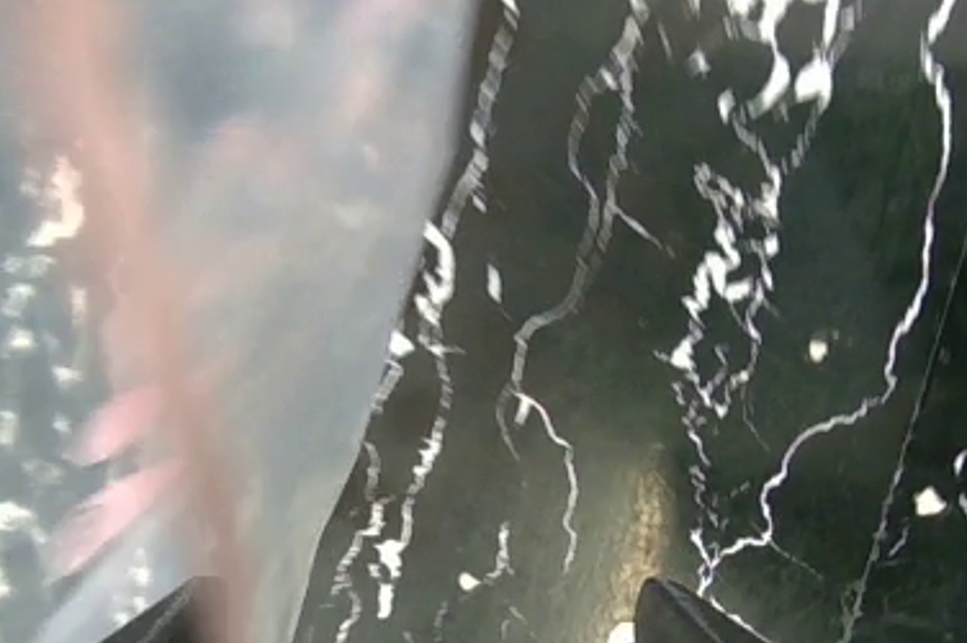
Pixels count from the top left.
To bring the tool in line with the bag near (101, 309), nudge it left.
The bag near (101, 309) lies ahead of the gripper tips, along the gripper axis, by 0.240m.
